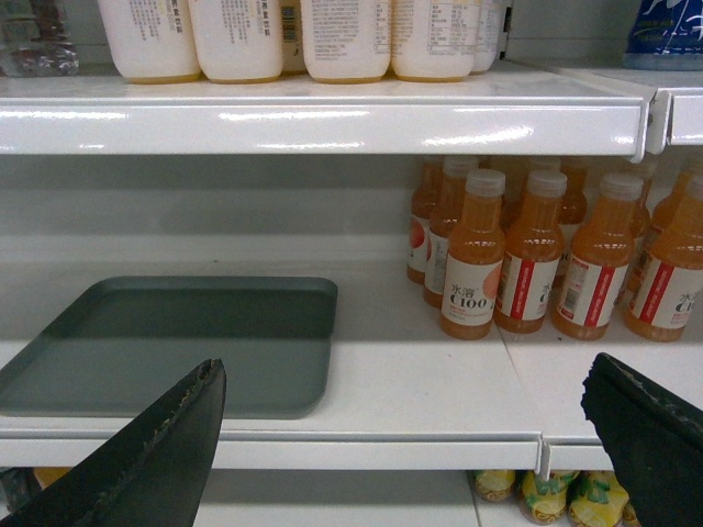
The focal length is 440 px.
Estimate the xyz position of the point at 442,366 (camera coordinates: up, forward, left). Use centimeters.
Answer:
(-10.5, 48.7, -9.1)

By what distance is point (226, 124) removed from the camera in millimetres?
261

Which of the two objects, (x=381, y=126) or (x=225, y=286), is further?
(x=225, y=286)

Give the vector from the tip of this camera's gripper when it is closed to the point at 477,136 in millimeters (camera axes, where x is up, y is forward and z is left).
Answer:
(104, 164, -62)

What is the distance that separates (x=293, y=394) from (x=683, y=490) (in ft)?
1.301

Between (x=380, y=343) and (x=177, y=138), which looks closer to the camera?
(x=177, y=138)

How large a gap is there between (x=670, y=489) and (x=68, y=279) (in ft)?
2.498

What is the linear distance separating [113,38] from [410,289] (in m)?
0.440

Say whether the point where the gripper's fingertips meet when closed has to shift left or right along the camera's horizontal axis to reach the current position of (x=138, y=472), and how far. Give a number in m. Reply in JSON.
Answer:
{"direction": "left", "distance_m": 0.043}

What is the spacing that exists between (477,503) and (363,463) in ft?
1.093

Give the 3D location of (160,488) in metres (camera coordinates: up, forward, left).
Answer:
(-0.036, 0.073, 0.033)

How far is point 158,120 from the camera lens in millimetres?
260

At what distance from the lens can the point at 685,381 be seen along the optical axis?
473mm

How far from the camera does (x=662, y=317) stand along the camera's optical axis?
0.510m

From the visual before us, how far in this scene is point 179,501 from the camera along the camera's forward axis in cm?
8.0

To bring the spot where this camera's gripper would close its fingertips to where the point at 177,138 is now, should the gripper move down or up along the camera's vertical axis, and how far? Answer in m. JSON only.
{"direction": "up", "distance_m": 0.103}

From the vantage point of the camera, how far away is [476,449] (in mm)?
402

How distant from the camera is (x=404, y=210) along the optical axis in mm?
648

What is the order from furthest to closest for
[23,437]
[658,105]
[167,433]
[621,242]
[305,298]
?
1. [305,298]
2. [621,242]
3. [23,437]
4. [658,105]
5. [167,433]

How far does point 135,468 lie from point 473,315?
47.1 cm

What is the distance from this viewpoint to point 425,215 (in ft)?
1.902

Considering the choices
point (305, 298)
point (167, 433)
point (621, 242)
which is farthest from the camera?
point (305, 298)

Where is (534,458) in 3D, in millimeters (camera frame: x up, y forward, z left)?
(-174, 406, -162)

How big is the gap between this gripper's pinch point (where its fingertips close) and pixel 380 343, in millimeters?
424

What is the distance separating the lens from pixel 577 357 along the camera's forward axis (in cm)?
50.5

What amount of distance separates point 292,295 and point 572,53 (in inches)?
19.21

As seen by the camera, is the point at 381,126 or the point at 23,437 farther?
the point at 23,437
